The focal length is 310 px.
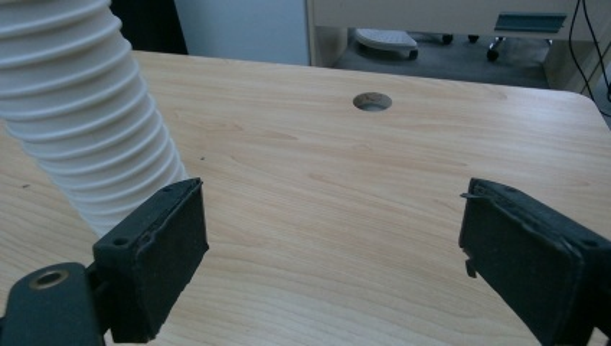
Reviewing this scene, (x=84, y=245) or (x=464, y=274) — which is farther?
(x=84, y=245)

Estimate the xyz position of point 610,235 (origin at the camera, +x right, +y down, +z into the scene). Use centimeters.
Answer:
(22.9, 4.7, 23.3)

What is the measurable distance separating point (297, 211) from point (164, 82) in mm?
354

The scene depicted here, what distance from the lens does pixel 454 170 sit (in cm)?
29.5

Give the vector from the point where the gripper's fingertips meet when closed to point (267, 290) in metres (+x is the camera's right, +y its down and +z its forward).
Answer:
(-0.035, 0.076, 0.108)

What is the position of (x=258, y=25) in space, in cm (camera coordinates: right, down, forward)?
(-23.7, -75.6, 160.1)

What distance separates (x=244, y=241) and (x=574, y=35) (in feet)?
4.741

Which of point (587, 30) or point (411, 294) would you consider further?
point (587, 30)

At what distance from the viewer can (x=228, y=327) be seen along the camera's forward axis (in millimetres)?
202

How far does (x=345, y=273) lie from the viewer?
8.87 inches

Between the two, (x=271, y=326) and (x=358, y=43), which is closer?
(x=271, y=326)

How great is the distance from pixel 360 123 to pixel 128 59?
0.802 ft

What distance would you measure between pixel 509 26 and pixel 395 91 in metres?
1.117

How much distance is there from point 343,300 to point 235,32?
5.700 feet

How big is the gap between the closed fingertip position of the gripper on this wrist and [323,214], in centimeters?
15.8

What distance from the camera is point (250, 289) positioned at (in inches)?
8.72

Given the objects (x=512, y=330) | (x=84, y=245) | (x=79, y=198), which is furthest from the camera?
(x=84, y=245)

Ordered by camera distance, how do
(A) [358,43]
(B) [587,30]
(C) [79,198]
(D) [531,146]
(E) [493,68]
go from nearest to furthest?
1. (C) [79,198]
2. (D) [531,146]
3. (B) [587,30]
4. (E) [493,68]
5. (A) [358,43]

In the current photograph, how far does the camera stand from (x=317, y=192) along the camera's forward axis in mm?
287

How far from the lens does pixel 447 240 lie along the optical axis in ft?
0.785

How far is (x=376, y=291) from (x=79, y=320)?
19.3 cm

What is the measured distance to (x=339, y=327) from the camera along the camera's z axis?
0.647 feet

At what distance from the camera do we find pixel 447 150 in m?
0.319

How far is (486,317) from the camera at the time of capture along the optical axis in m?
0.195

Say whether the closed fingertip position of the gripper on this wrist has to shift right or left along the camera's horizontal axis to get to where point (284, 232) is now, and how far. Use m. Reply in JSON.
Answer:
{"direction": "left", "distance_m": 0.025}

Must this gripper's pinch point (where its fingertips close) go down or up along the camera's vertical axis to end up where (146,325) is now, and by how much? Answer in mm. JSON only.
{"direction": "down", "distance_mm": 25}

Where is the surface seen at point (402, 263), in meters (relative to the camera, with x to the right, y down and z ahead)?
(0.071, 0.066, 0.228)
